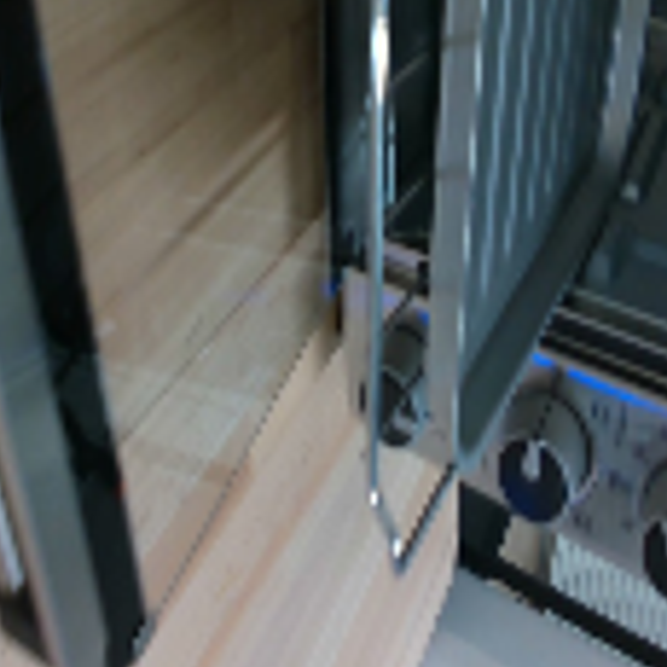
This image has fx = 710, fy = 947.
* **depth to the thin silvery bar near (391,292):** 0.323 m
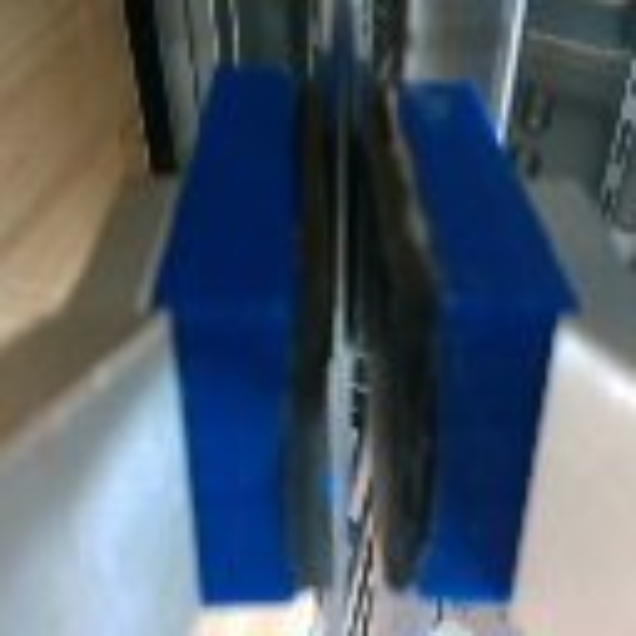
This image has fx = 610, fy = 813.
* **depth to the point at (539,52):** 0.364 m
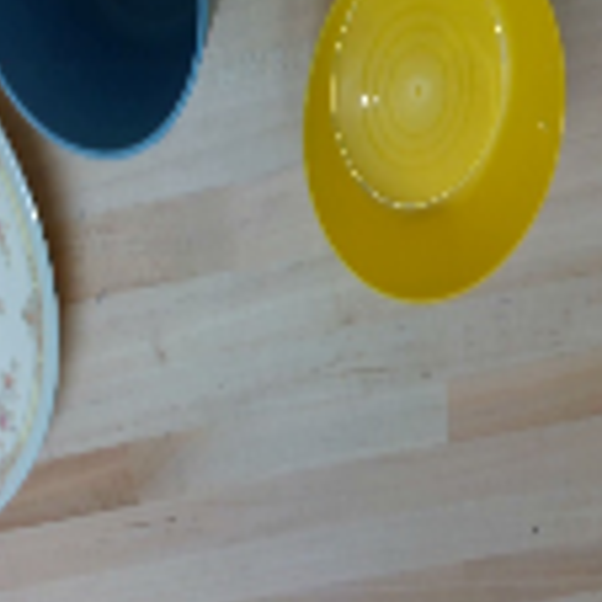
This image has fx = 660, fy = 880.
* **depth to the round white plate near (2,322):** 0.372 m
